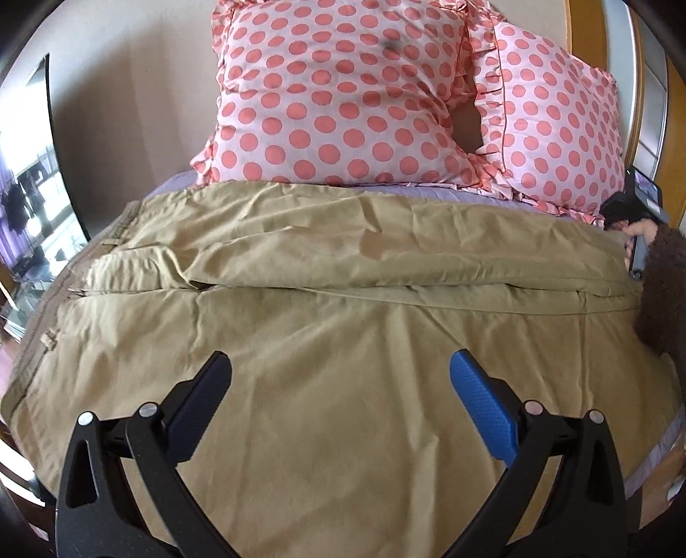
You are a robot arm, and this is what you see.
How far is pixel 520,353 from me, looking through this camera? Don't use digits. Answer: fifteen centimetres
How far is pixel 481,388 from me, looking through this camera? Don't use digits. Answer: eight centimetres
How far is pixel 181,333 from me, looking through this camera? Don't use digits. Answer: sixteen centimetres
How far is pixel 245,461 from me, looking through this camera? Don't use digits. Answer: eleven centimetres
